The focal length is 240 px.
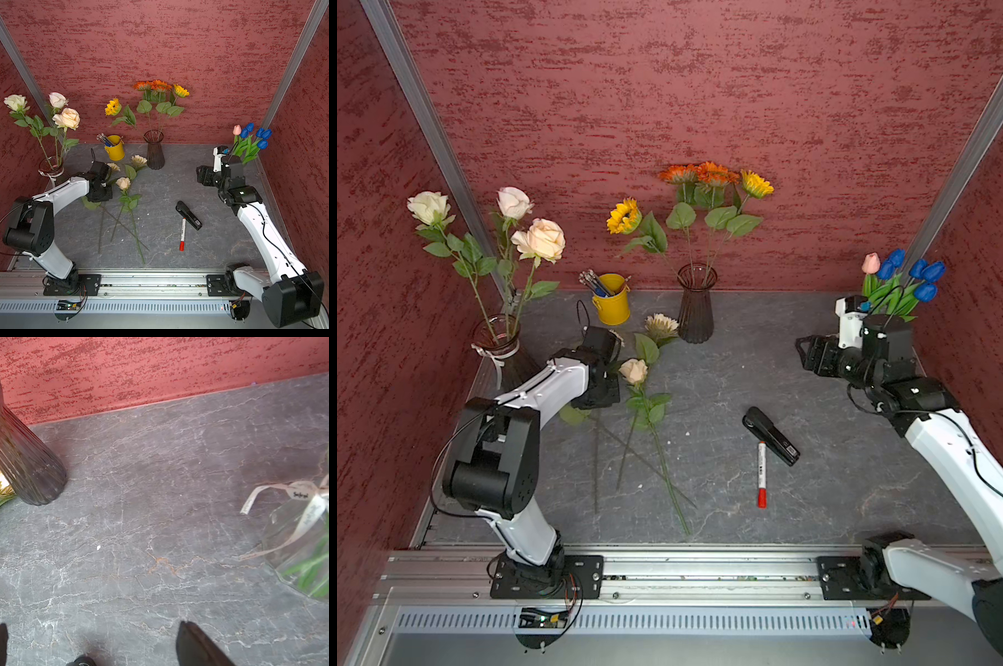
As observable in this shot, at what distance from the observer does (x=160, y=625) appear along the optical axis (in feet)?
1.067

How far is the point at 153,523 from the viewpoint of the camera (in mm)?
389

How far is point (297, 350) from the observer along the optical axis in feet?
1.565

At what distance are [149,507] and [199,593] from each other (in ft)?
0.445

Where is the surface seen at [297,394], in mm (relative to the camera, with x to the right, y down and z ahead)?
(199, -160, 473)

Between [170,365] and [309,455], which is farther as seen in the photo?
[170,365]

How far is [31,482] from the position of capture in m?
0.360

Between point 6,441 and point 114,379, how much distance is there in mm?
263

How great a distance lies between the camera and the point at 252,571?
0.353m

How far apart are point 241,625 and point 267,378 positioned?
40.3cm

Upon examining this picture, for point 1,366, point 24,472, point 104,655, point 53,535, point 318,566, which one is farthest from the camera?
point 1,366

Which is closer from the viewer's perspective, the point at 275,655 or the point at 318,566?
the point at 318,566

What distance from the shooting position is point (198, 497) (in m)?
0.403

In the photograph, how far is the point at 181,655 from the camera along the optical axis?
0.327ft

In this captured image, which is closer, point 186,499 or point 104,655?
point 104,655

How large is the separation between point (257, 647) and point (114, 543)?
0.205 meters

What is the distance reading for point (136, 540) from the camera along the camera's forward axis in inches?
14.87

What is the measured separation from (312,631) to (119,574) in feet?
0.721

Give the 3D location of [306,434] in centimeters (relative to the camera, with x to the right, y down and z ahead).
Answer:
(19.4, -9.3, 43.8)

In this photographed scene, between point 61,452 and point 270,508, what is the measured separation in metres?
0.370

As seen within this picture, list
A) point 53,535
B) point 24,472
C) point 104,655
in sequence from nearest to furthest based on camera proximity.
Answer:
point 104,655
point 24,472
point 53,535

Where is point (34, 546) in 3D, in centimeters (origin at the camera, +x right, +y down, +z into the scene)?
(-22.3, 7.4, 38.1)

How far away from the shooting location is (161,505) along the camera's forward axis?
0.401m
